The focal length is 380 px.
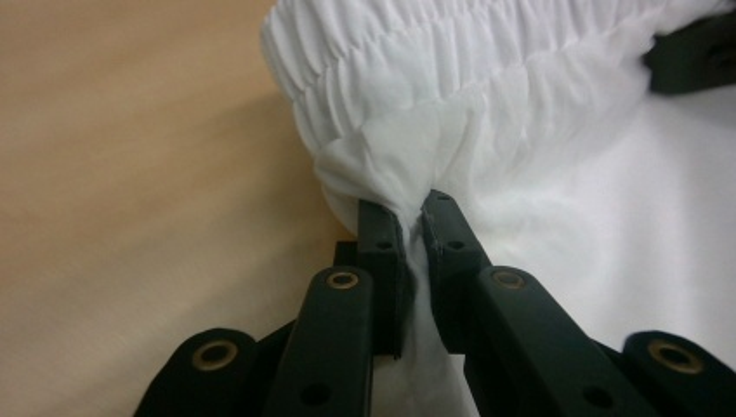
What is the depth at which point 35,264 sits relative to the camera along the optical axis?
11.8 centimetres

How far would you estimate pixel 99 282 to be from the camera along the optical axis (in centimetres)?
11.9

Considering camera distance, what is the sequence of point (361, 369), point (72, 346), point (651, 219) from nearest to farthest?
point (361, 369) → point (72, 346) → point (651, 219)

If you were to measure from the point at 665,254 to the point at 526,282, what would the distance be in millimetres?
93

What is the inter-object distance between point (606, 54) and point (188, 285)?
17.3 cm

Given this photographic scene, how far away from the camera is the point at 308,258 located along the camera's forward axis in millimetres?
130

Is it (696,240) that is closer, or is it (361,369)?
(361,369)

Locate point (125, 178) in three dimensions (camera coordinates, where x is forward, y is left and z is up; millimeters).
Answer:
(135, 87, 11)

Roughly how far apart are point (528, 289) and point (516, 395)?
19 mm

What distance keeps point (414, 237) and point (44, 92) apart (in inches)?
6.16

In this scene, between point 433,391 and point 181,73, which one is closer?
point 433,391

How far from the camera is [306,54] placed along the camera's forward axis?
101 mm

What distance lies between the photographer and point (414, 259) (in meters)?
0.092

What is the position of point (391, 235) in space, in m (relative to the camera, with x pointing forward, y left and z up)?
(0.085, -0.005, -0.006)

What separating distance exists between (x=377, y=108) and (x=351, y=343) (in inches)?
2.54

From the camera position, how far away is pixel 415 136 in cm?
10.1

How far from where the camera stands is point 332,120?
10.1 centimetres

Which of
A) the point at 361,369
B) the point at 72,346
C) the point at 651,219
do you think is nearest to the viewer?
the point at 361,369

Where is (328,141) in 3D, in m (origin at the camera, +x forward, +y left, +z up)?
(0.103, 0.011, 0.018)

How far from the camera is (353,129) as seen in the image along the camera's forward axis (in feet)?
0.329

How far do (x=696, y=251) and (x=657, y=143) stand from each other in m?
0.053

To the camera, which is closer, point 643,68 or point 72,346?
point 72,346

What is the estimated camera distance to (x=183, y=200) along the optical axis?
134 mm
